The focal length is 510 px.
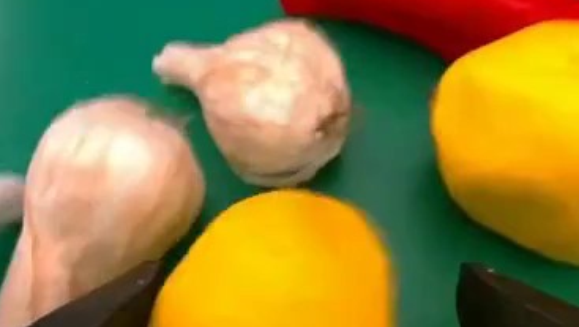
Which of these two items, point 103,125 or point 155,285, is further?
point 103,125

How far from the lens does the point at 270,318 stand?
8.1 centimetres

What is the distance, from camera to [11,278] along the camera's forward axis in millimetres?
116

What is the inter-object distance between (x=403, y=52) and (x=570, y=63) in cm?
7.5

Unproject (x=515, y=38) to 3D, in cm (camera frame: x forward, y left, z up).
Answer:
(12.5, -5.4, 2.9)

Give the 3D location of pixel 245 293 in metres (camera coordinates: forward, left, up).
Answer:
(0.084, 0.007, -0.022)

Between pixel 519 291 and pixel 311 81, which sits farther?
pixel 311 81

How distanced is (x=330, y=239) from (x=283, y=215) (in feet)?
0.033

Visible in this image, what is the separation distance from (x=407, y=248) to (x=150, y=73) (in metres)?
0.107

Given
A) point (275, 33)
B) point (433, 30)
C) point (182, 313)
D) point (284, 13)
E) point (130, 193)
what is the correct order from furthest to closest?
point (284, 13) → point (433, 30) → point (275, 33) → point (130, 193) → point (182, 313)

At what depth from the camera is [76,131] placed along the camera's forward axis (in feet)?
0.388

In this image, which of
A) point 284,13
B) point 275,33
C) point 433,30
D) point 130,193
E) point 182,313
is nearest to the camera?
point 182,313

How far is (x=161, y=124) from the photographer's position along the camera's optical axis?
0.404 ft

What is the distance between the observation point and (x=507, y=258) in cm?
13.6

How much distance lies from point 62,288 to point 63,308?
38 millimetres

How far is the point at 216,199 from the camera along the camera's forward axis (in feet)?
0.487

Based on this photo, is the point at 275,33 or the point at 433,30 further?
the point at 433,30

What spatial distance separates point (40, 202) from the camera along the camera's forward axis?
0.372 ft

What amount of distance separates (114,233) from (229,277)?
0.039 m

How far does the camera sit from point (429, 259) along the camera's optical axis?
13.6cm

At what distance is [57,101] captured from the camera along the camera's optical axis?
17.5cm

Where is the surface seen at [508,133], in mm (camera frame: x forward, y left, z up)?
(114, -48, 6)

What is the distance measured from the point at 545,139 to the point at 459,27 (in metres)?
0.062
